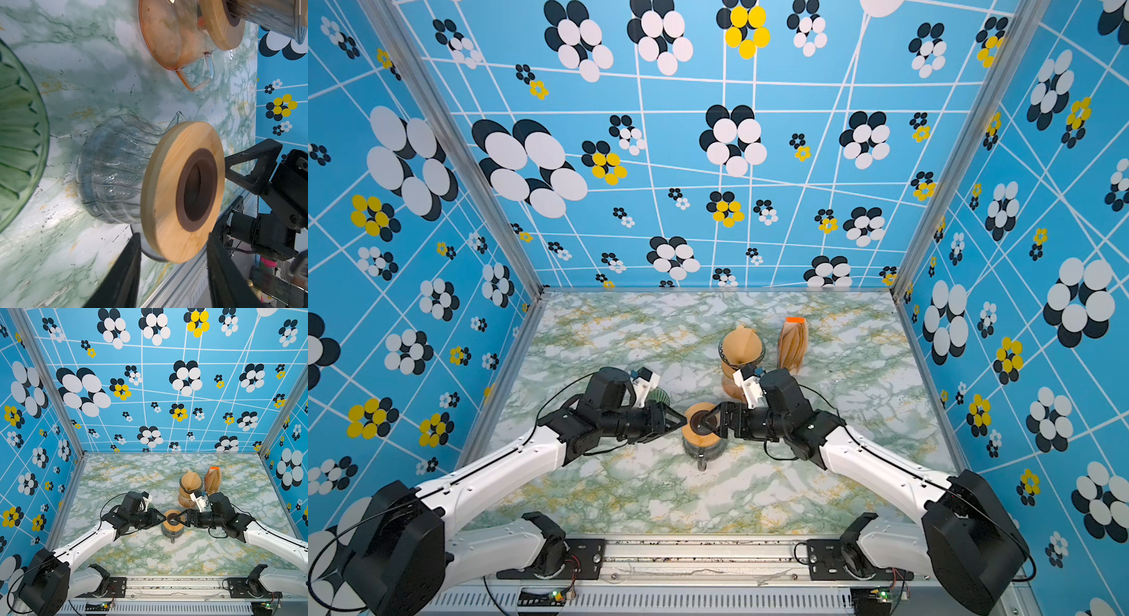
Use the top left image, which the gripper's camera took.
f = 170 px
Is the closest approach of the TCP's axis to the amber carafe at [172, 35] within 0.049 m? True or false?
false
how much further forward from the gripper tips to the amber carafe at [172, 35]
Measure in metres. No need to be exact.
0.16 m
